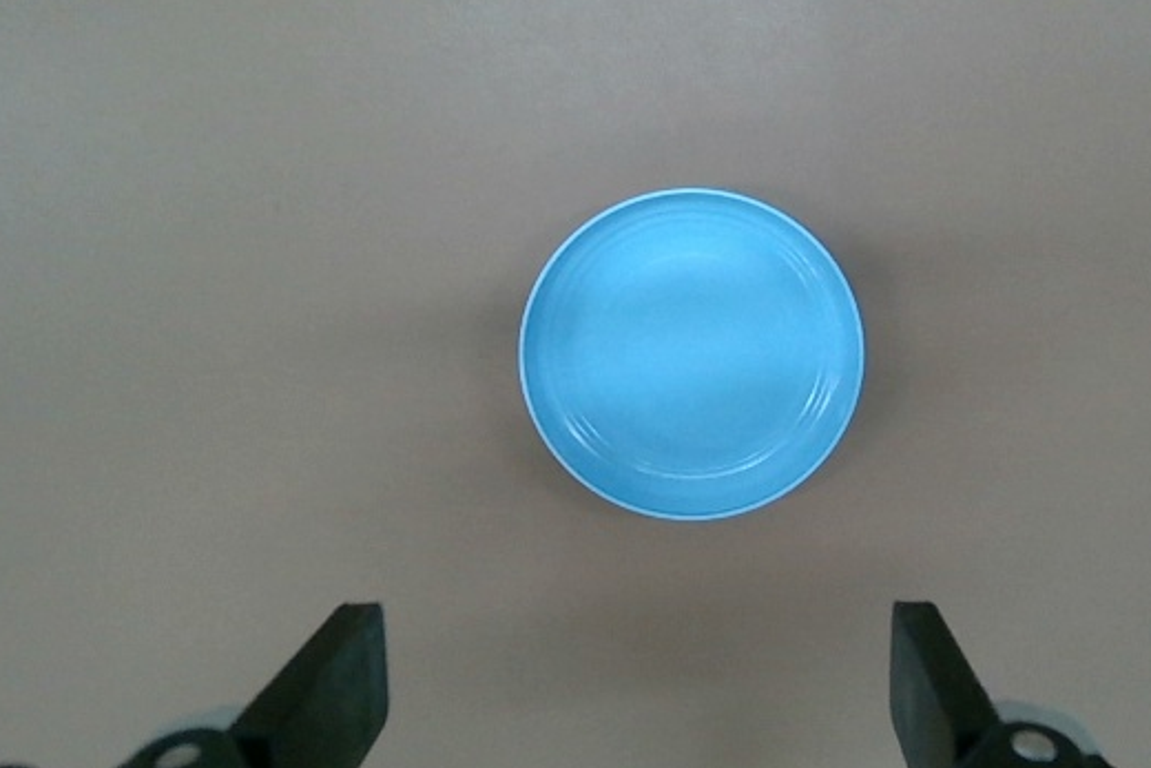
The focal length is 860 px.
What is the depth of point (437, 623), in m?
0.550
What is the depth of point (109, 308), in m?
0.506
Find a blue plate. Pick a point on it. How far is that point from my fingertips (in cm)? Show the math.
Where the fingertips would meet: pixel (641, 621), depth ≈ 16.4 cm
Blue plate: pixel (696, 341), depth ≈ 50.9 cm
Ahead = object depth - fingertip depth = 50.9 - 16.4 = 34.5 cm
Right of the fingertips ≈ 1.1 cm
Down from the fingertips ≈ -3.6 cm
Distance = √(ahead² + right² + down²) = √(34.5² + 1.1² + (-3.6)²) = 34.7 cm
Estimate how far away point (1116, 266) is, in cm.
51.1
